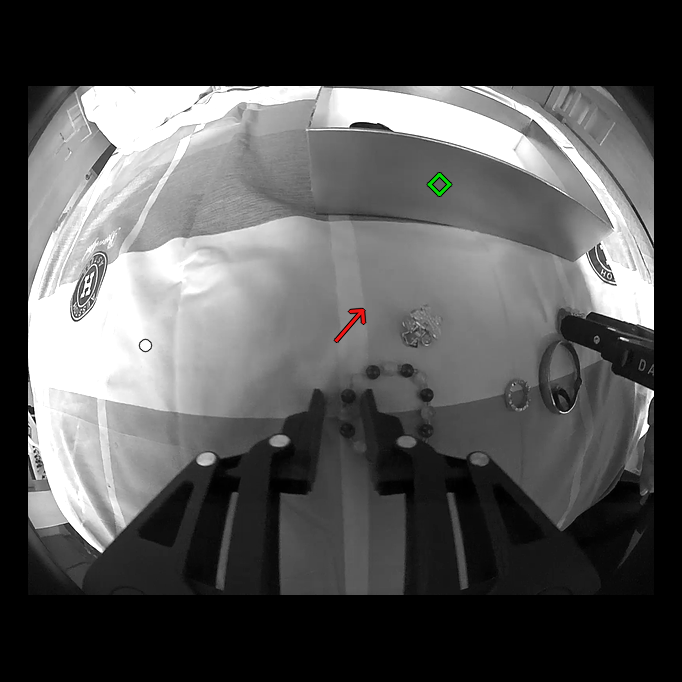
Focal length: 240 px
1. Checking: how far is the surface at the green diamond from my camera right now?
118mm
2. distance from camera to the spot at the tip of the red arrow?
138mm
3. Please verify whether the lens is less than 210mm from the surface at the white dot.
Yes
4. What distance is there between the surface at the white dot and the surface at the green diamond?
223mm
